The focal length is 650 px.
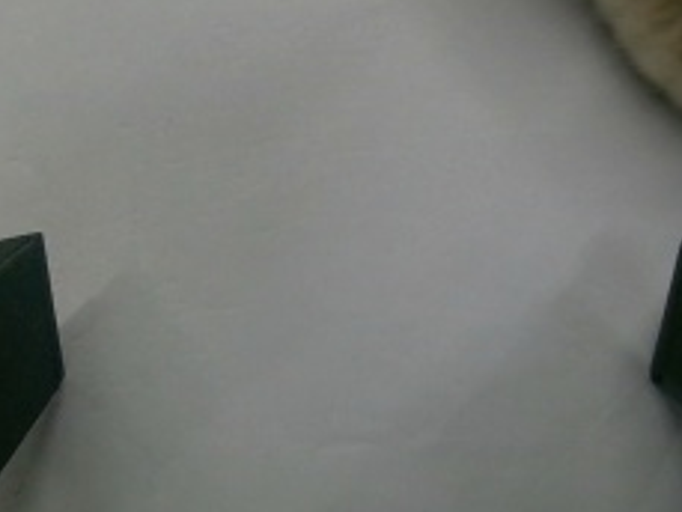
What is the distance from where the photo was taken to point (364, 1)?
136mm

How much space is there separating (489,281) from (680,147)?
48 mm

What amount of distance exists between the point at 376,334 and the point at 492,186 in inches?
1.40

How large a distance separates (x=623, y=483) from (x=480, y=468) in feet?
0.07

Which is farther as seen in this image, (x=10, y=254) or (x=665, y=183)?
(x=665, y=183)

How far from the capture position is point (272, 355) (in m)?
0.10

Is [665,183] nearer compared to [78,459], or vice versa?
[78,459]

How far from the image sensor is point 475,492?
93 millimetres

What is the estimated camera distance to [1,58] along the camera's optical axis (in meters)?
0.12

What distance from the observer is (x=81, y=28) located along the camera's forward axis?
0.423ft

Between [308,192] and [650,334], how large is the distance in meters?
0.06

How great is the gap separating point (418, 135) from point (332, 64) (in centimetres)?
2.3

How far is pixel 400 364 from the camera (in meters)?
0.10

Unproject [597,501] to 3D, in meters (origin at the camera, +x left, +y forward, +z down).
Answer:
(-0.037, 0.093, 0.036)

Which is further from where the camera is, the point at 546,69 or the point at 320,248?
the point at 546,69

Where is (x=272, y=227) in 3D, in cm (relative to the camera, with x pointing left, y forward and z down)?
(1.2, 11.1, -0.5)

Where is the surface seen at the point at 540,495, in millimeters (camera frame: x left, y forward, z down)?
(-29, 93, 35)

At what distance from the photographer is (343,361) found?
0.331 ft

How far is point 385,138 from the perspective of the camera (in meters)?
0.12

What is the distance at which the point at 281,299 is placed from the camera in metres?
0.10

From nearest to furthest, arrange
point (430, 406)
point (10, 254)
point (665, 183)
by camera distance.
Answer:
point (10, 254)
point (430, 406)
point (665, 183)

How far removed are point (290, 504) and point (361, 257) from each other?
41 mm

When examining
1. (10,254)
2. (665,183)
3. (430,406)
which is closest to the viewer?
(10,254)
